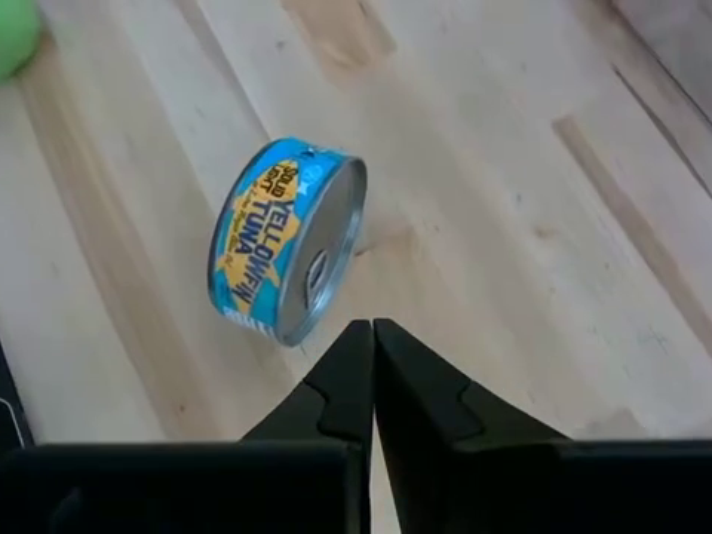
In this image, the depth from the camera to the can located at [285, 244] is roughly 0.168 m.
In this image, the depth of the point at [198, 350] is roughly 0.249 m.
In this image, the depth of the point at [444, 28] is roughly 0.266 m.
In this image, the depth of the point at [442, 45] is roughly 0.265 m.
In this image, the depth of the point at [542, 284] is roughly 0.238 m.
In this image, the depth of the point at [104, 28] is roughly 0.288 m.
